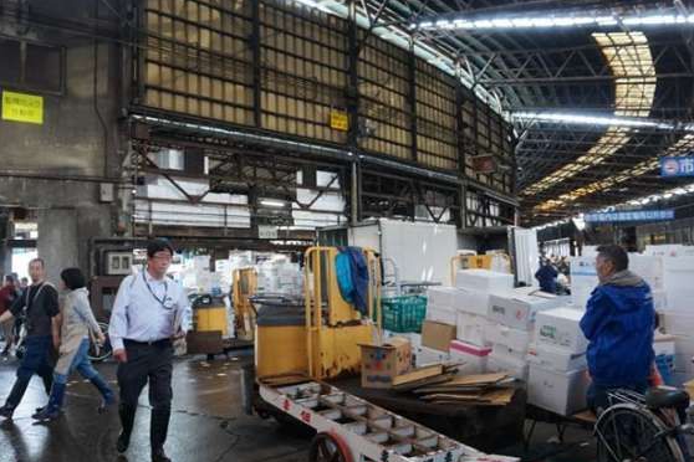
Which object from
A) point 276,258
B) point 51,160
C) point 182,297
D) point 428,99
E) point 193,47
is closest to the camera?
point 182,297

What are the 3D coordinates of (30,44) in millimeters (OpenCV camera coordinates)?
(-6577, -3886, 12223)

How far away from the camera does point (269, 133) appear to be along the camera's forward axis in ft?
53.4

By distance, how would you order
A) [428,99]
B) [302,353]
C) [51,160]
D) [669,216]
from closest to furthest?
[302,353] → [51,160] → [428,99] → [669,216]

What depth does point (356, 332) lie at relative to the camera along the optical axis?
7.10m

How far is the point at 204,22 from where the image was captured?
599 inches

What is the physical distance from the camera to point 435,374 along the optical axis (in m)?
5.84

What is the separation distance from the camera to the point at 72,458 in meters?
5.70

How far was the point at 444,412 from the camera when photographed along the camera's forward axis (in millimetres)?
5121

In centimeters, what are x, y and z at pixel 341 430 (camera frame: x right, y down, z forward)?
(-5, 150, 463)

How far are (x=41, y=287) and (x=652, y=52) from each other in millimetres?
19263

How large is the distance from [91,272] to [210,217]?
3563 mm

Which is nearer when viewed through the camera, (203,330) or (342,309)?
(342,309)

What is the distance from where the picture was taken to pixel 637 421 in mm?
3986

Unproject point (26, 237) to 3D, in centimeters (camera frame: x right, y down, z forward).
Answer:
(-711, 15, 1321)

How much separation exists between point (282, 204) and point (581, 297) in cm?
1040

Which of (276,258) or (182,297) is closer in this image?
(182,297)

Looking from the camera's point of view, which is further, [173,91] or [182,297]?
[173,91]

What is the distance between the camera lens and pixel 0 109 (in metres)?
11.7

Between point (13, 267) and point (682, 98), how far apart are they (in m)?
23.5

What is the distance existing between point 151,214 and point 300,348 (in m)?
8.53

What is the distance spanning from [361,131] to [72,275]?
12.9m

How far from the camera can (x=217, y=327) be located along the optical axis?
44.1 feet
